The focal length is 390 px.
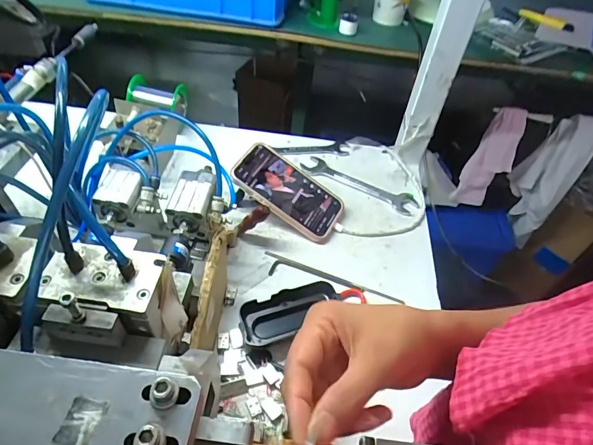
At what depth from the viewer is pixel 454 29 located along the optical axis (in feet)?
1.569

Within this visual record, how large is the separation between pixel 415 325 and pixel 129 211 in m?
0.301

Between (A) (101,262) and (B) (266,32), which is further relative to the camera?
(B) (266,32)

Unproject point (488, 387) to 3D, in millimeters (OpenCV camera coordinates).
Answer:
(108, 93, 218)

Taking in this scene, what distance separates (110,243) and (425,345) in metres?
0.199

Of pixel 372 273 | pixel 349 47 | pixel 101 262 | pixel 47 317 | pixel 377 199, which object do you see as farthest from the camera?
pixel 349 47

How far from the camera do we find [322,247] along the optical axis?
1.652 ft

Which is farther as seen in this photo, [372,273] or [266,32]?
[266,32]

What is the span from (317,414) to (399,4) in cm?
63.4

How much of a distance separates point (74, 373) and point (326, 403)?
0.123 m

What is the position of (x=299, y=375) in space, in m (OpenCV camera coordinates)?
(0.002, 0.085, 0.216)

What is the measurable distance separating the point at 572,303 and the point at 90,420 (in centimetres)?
28.4

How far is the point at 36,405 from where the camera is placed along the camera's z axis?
6.69 inches

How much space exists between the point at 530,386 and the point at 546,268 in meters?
1.054

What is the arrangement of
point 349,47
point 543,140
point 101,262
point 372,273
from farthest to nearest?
point 543,140 → point 349,47 → point 372,273 → point 101,262

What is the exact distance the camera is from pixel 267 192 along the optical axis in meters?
0.503

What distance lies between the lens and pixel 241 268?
47.6cm

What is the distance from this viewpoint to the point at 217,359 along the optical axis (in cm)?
40.0

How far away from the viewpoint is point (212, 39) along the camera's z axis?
0.679m

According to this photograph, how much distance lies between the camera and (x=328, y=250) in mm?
501

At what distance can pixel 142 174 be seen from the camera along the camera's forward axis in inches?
16.56

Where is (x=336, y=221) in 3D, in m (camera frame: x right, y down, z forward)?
(0.054, -0.001, 0.526)

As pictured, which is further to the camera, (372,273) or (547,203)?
(547,203)
